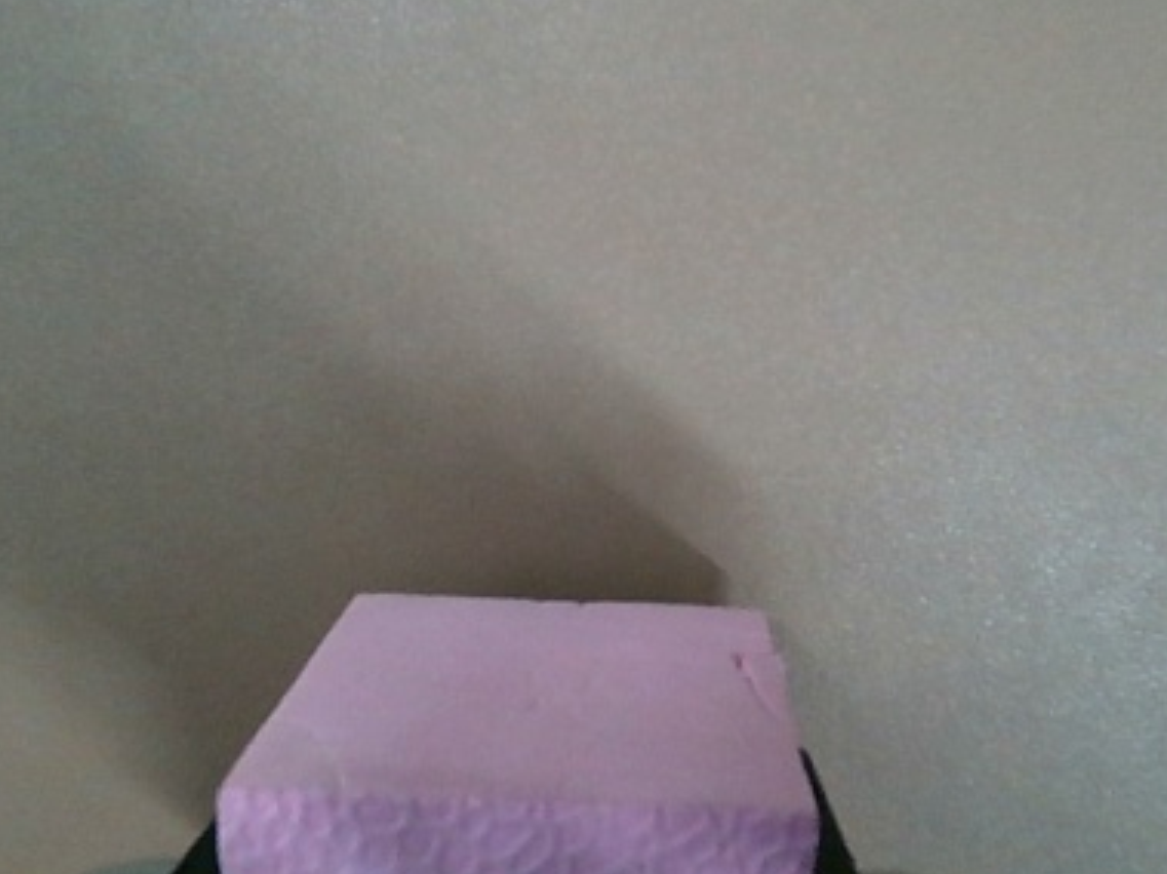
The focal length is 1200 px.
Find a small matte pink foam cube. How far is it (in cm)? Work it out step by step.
Pixel: (518, 823)
Endpoints: (223, 855), (811, 855)
Size in the image = 811 − 223 = 588 px
Real size ≈ 5.8 cm
Depth = focal length × real size ÷ size in the image = 1200 × 5.8 ÷ 588 = 11.8 cm
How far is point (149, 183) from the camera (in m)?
0.174
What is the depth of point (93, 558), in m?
0.182
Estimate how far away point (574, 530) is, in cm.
18.2
